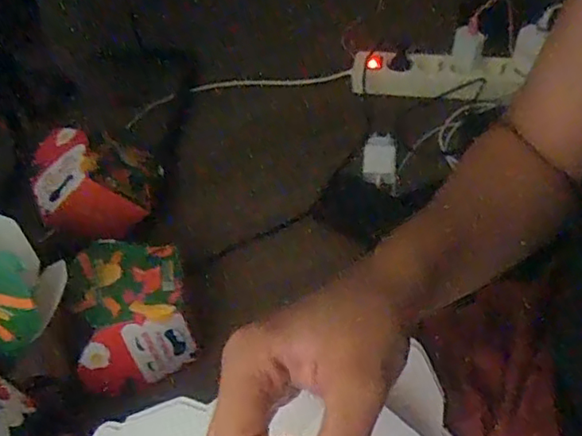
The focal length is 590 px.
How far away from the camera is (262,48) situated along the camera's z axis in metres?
0.885

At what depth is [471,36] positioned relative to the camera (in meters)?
0.812

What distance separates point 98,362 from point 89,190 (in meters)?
0.204

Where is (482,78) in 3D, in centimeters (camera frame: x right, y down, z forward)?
(27.0, -19.7, 82.8)

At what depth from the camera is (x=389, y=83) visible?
88.1 cm

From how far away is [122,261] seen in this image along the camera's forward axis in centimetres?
60.2

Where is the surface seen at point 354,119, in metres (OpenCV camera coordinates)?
(0.095, -0.148, 0.885)

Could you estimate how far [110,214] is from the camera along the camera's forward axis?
0.703 m

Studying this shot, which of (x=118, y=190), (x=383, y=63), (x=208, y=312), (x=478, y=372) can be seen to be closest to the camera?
(x=478, y=372)

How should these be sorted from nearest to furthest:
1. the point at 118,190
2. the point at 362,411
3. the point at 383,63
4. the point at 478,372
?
the point at 362,411, the point at 478,372, the point at 118,190, the point at 383,63

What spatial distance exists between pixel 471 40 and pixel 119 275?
56.4cm

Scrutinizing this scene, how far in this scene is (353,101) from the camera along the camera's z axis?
882 mm

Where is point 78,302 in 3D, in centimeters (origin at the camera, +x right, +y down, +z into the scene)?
(-20.5, 8.2, 56.9)

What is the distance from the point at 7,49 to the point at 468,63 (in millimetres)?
660

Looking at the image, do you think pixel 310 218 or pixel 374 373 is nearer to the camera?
pixel 374 373

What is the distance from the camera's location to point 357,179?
76.2cm

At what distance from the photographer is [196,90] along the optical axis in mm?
921

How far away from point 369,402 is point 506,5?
74.5 cm

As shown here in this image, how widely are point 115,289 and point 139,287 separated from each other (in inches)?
0.89

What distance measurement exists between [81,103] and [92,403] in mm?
635

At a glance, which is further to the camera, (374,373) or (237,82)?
(237,82)

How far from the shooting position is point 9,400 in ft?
1.486

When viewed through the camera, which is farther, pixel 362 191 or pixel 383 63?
pixel 383 63
